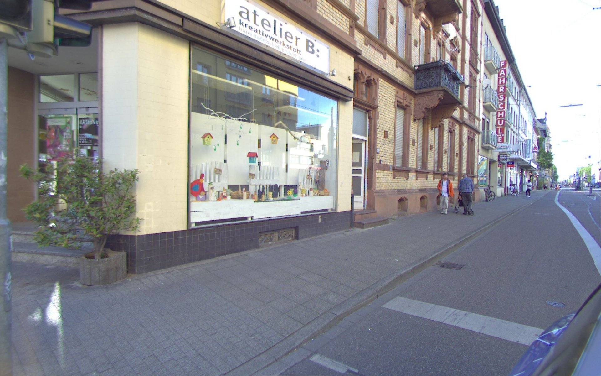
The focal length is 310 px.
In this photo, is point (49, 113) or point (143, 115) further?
point (49, 113)

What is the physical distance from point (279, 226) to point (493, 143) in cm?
2250

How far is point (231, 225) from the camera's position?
5239 mm

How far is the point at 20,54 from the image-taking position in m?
2.00

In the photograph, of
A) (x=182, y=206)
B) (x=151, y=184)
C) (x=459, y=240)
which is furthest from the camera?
(x=459, y=240)

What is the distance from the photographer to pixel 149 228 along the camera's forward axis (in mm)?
4248

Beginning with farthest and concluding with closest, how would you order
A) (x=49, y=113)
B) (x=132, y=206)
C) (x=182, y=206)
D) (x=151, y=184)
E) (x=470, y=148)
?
(x=470, y=148) > (x=49, y=113) > (x=182, y=206) > (x=151, y=184) > (x=132, y=206)

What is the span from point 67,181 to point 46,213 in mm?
593

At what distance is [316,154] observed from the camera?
830 centimetres

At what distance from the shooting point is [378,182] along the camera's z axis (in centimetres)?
987

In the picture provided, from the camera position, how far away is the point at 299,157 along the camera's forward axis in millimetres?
7632

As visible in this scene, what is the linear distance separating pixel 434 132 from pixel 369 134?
5925 mm

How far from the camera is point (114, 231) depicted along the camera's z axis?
13.7 ft

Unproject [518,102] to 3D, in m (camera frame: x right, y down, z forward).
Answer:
(26.62, -9.43, 37.20)

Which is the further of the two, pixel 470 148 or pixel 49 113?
pixel 470 148

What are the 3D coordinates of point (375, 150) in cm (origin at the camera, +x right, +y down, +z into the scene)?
(245, -101, 963)

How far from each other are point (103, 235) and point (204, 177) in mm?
1868

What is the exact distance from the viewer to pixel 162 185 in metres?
4.38

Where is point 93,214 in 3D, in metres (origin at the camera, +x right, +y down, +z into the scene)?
(-2.36, 0.33, 3.61)

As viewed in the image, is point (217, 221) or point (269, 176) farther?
point (269, 176)

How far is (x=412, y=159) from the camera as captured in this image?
1195 centimetres

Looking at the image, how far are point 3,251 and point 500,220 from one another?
48.3 ft

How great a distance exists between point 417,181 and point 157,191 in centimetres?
1057
